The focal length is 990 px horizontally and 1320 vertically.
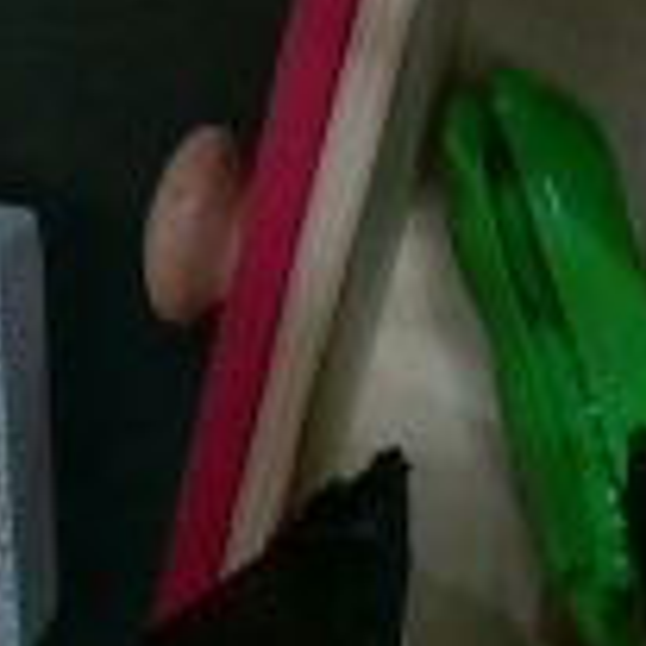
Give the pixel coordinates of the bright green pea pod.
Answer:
(555, 354)

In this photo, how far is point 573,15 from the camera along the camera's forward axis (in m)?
0.175

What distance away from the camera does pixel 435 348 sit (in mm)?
193

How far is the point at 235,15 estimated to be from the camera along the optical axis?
18.9 cm

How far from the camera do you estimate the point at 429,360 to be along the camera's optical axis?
0.194m

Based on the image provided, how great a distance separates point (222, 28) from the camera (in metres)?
0.190

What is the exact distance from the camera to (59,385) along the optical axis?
211 mm

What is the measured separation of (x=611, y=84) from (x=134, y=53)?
0.089 meters

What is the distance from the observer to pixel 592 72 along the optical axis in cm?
17.6

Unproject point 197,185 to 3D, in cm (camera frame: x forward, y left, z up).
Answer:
(18.5, 2.2, 1.9)

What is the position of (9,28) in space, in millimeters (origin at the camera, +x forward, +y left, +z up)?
(196, 58, 41)

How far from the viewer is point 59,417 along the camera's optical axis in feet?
0.696
